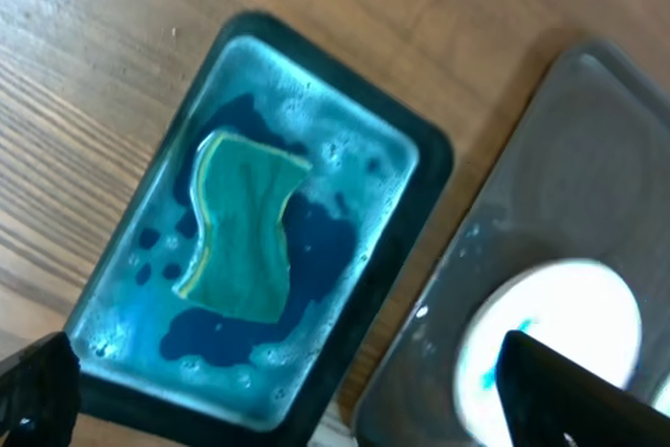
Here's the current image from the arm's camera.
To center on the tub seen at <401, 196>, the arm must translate right.
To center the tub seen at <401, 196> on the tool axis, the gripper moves 8.8 cm to the right and 8.3 cm down.
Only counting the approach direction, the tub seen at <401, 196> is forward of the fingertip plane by 24.8 cm.
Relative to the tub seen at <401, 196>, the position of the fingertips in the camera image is lower.
